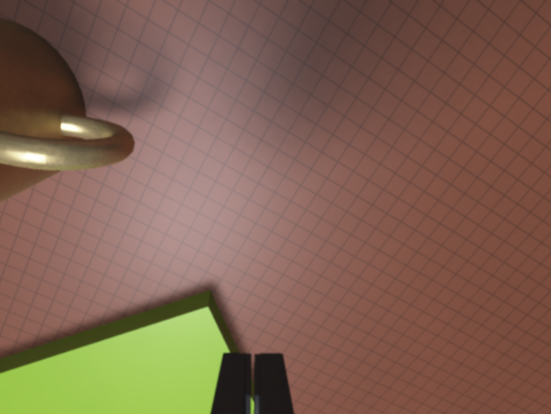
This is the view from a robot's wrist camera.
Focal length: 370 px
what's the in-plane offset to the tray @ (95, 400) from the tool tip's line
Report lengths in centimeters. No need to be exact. left: 11 centimeters / down: 13 centimeters
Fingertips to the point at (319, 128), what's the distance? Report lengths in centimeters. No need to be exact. about 14 centimeters
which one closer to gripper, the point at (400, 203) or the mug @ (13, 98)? the mug @ (13, 98)
